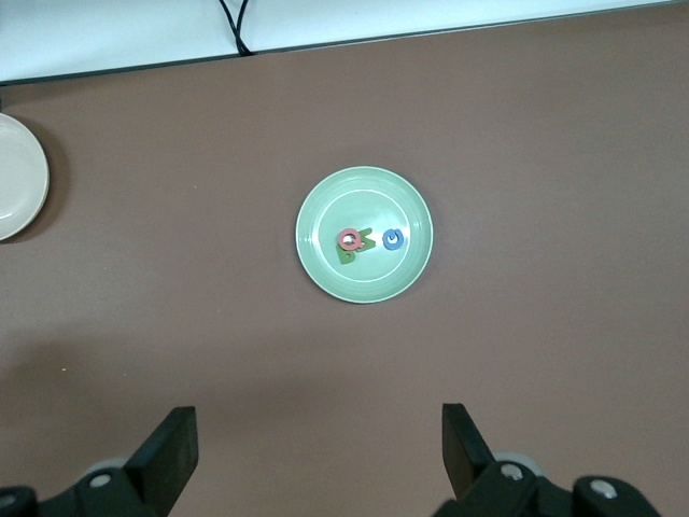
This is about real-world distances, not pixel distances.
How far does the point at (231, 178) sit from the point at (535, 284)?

Roughly 0.481m

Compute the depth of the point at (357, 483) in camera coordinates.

Roughly 0.607m

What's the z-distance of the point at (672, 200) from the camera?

Roughly 0.618m

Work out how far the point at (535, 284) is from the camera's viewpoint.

Roughly 0.616m

